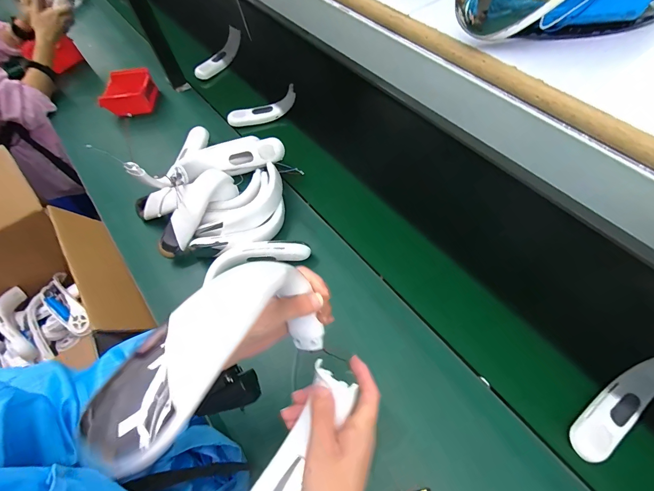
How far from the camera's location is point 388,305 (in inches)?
25.17

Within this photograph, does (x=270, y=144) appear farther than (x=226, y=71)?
No

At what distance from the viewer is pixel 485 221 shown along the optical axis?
83.7 cm

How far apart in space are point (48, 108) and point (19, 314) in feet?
1.995

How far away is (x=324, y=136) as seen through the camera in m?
0.906

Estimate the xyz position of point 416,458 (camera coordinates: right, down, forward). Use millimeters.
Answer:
(138, 328, 490)

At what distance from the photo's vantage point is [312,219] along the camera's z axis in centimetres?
67.3

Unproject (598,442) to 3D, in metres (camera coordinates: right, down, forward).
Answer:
(0.403, 0.292, 0.470)

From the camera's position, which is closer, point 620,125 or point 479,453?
point 620,125

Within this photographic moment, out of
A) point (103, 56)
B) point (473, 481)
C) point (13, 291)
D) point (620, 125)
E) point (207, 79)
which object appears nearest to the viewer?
point (620, 125)

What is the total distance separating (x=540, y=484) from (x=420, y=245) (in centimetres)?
59.2

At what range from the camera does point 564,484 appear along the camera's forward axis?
1.444 feet

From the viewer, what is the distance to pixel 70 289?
2.392 ft

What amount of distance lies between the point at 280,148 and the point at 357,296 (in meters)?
0.362

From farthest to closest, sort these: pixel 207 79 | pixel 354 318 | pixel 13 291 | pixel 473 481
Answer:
pixel 207 79
pixel 13 291
pixel 354 318
pixel 473 481

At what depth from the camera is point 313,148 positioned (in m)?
0.932

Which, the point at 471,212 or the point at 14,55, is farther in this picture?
the point at 14,55

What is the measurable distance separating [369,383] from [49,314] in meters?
0.801

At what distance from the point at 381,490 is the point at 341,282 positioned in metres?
0.353

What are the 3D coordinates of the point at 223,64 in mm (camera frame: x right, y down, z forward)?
(-338, -588, 1032)

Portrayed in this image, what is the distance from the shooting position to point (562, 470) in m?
0.443

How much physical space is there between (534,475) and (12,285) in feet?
3.501

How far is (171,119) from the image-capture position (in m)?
0.943
